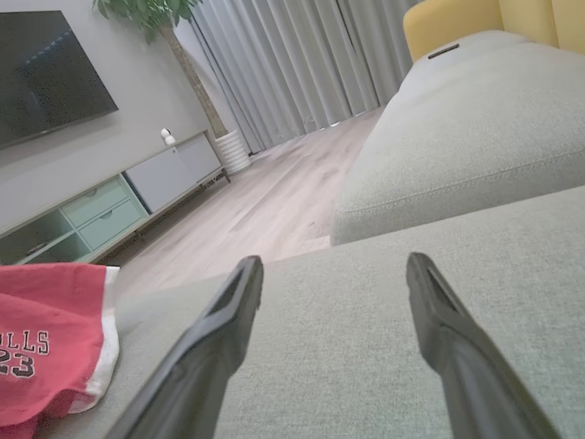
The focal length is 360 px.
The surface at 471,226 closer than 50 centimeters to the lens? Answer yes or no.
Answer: yes
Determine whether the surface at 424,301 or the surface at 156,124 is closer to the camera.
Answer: the surface at 424,301
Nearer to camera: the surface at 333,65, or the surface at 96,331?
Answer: the surface at 96,331
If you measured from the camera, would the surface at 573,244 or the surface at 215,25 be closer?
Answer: the surface at 573,244
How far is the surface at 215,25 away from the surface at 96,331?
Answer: 402.6 centimeters
